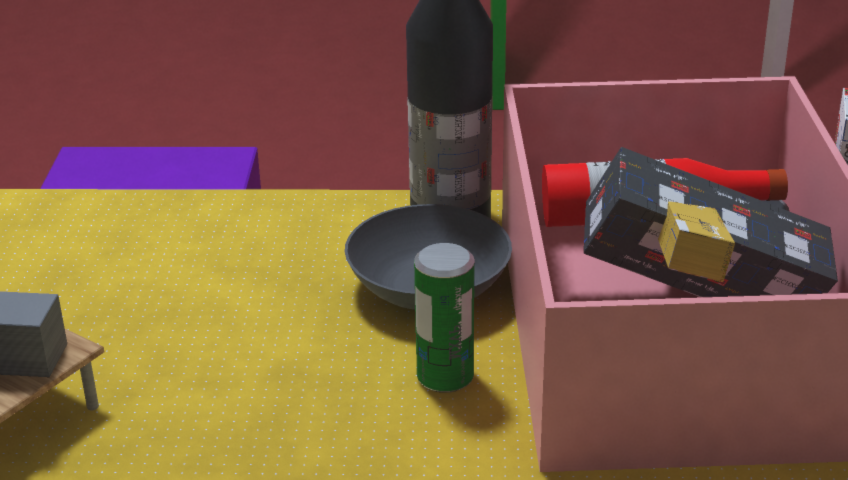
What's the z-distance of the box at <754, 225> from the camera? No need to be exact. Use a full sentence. The picture puts the box at <754, 225> at a depth of 124 cm.
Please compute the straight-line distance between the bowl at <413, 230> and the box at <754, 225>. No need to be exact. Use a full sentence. The box at <754, 225> lies at a distance from the bowl at <413, 230> of about 38 cm.
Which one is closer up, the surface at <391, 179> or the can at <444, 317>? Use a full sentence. Of the can at <444, 317> and the surface at <391, 179>, the one nearer the lens is the can at <444, 317>.
